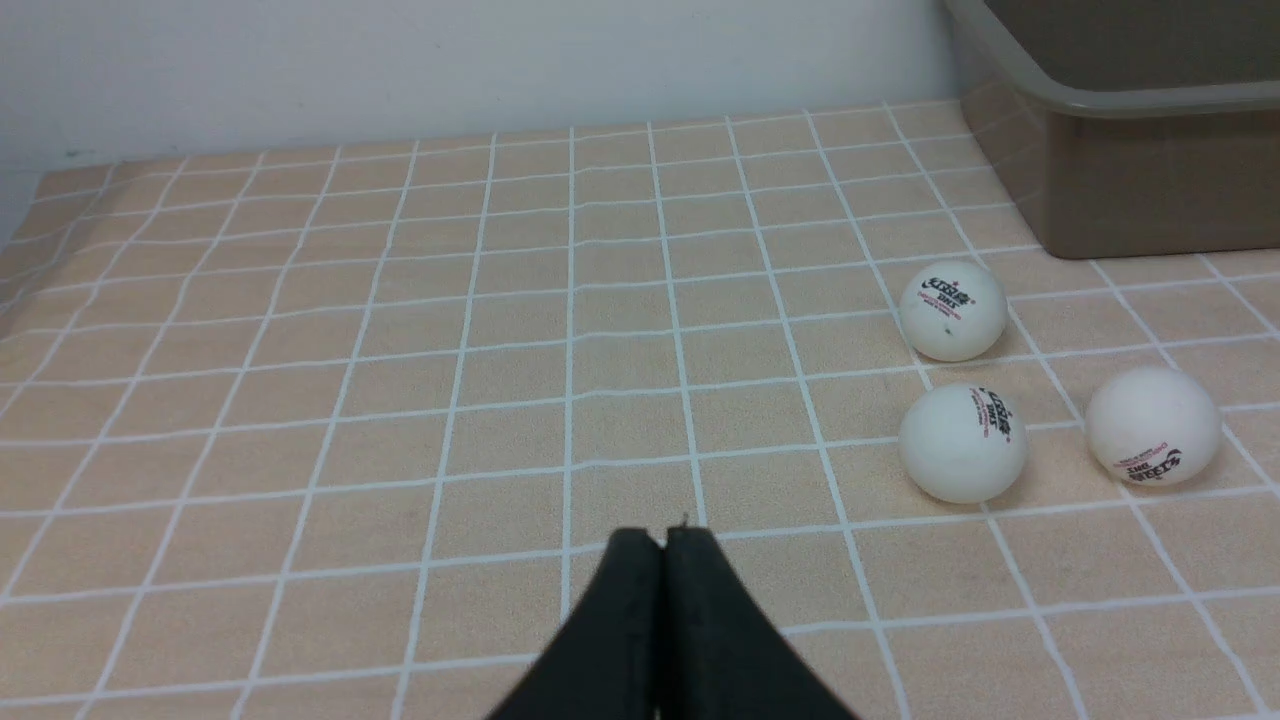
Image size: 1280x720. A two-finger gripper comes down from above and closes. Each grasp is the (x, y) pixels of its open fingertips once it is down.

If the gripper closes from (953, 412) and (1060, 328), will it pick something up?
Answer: No

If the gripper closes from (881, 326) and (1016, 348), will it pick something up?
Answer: Yes

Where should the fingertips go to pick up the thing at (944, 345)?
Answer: [[870, 325], [1028, 349]]

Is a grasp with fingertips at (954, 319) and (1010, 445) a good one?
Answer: No

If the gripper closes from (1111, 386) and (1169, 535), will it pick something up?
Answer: Yes

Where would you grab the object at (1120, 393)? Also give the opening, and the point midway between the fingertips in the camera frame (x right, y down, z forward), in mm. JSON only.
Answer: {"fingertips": [[1047, 421], [1241, 488]], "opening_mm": 62, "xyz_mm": [170, 28, 311]}

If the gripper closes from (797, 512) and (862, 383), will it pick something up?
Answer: No

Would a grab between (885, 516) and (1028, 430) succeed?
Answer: Yes

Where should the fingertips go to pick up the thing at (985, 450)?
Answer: [[879, 402], [1039, 555]]

